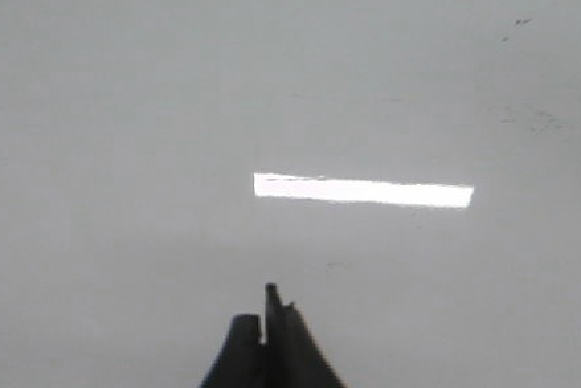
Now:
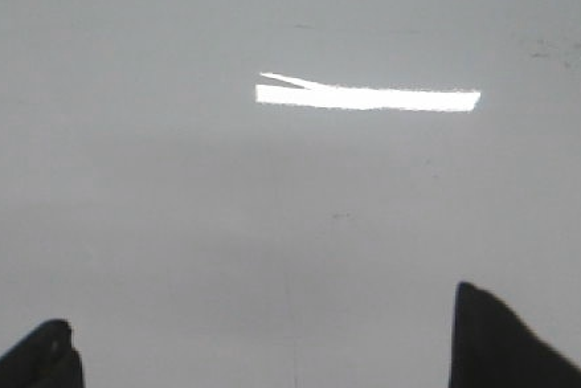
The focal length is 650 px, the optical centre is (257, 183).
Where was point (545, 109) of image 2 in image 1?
[515, 168]
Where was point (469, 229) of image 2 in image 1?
[451, 277]
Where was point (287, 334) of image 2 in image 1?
hidden
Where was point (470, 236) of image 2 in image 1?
[453, 283]
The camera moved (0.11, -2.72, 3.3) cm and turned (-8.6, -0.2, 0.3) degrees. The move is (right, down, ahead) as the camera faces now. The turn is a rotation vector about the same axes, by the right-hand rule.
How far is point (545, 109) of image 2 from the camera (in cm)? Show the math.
Match in image 1: (515, 168)
Lens distortion: small
Without the rotation = (515, 168) rotated by (8.6, 0.2, -0.3) degrees = (521, 68)
Shift in y = 68 - 109 = -41 px
Pixels from centre = 68 - 183 = -115 px
Depth = (focal length · move down - pixels from centre · move ahead) / shift = (650 · (-2.72) - (-115) · 3.3) / (-41) = (-1768 - (-379.5)) / (-41) = -1388.5 / (-41) = 33.9 cm
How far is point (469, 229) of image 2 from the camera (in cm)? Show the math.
Match in image 1: (451, 277)
Lens distortion: small
Without the rotation = (451, 277) rotated by (8.6, 0.2, -0.3) degrees = (452, 178)
Shift in y = 178 - 229 = -51 px
Pixels from centre = 178 - 183 = -5 px
Depth = (focal length · move down - pixels from centre · move ahead) / shift = (650 · (-2.72) - (-5) · 3.3) / (-51) = (-1768 - (-16.5)) / (-51) = -1751.5 / (-51) = 34.3 cm
